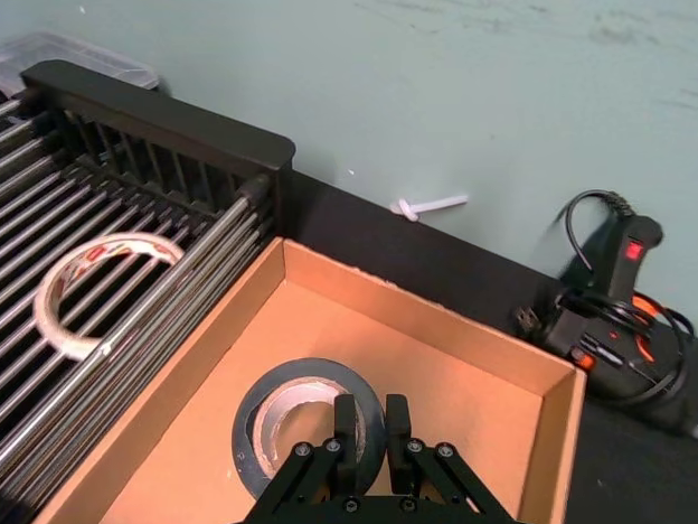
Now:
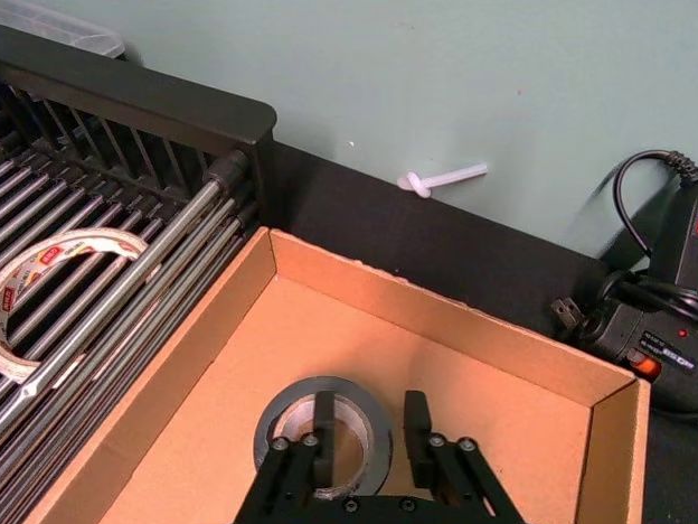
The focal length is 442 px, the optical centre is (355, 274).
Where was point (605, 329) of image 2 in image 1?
[553, 329]
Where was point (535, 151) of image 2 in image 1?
[504, 186]
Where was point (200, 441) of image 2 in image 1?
[219, 411]
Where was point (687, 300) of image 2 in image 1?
[618, 309]
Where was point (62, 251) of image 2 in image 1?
[105, 250]
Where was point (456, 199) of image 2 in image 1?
[439, 223]
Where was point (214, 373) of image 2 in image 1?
[231, 357]
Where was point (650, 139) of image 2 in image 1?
[593, 181]
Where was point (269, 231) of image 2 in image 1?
[282, 241]
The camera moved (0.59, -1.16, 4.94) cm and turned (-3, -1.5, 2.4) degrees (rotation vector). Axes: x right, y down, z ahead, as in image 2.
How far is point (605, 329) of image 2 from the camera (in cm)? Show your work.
Same point in image 1: (553, 329)
Lens distortion: small
Corrected for the turn = (553, 329) rotated by (3, 1.5, -2.4) degrees = (568, 298)
Disparity in x = 568 - 605 = -37 px
Pixels from centre = 568 - 355 = 213 px
Depth = (focal length × move right - pixels from centre × move ahead) / disparity = (442 × 0.59 - 213 × 4.94) / (-37) = (260.78 - 1052.22) / (-37) = -791.44 / (-37) = 21.4 cm
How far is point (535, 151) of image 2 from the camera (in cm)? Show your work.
Same point in image 1: (504, 186)
Lens distortion: small
Corrected for the turn = (504, 186) rotated by (3, 1.5, -2.4) degrees = (515, 154)
Disparity in x = 515 - 535 = -20 px
Pixels from centre = 515 - 355 = 160 px
Depth = (focal length × move right - pixels from centre × move ahead) / disparity = (442 × 0.59 - 160 × 4.94) / (-20) = (260.78 - 790.4) / (-20) = -529.62 / (-20) = 26.5 cm
